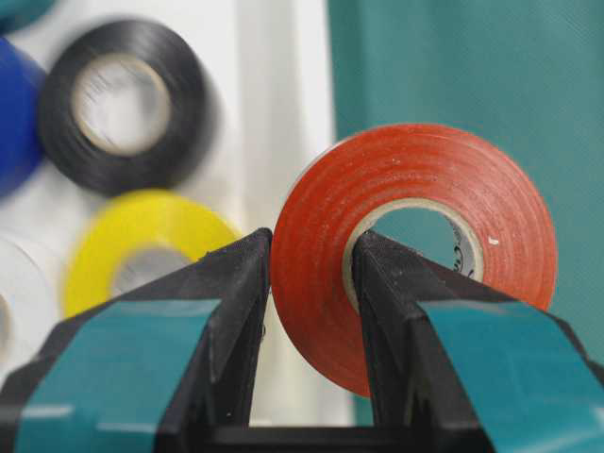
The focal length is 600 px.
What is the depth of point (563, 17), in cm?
24.2
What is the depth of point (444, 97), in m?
0.24
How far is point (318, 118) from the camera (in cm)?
24.5
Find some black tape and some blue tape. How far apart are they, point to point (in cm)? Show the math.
Black tape: pixel (162, 164), depth ≈ 23.0 cm
Blue tape: pixel (22, 77), depth ≈ 23.0 cm
Offset across the image ≈ 6.4 cm
Depth offset = 23.0 − 23.0 = 0.0 cm
Straight-line distance = √(offset across the image² + depth offset²) = √(6.4² + 0.0²) = 6.4 cm
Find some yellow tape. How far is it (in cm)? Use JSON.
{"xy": [142, 221], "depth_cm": 22.7}
